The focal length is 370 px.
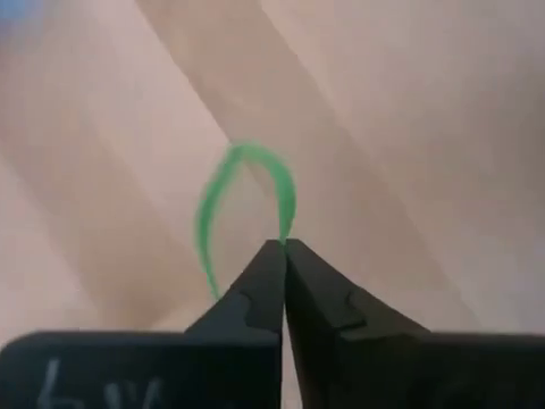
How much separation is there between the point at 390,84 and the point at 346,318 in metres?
0.132

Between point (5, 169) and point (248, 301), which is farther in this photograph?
point (5, 169)

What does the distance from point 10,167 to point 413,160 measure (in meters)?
0.178

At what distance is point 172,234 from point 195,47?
0.275 feet

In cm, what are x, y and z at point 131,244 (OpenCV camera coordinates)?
(-6.2, 1.8, 15.6)

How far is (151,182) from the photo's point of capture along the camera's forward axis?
0.158 metres

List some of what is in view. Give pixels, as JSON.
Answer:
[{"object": "green rubber band", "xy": [242, 186]}]

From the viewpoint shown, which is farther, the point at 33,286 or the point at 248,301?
the point at 33,286

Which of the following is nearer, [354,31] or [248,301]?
[248,301]

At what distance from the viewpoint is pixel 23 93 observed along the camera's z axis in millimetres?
154

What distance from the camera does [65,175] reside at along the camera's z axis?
6.09 inches

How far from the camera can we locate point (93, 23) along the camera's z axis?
0.158 metres

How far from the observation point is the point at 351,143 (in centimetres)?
16.5

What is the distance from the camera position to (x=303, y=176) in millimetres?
163

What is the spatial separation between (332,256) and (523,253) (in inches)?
3.28

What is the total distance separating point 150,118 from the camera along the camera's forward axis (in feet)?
0.520

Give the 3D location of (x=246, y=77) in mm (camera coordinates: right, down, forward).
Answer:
(-12, -56, 163)

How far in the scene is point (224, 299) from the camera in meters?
0.070
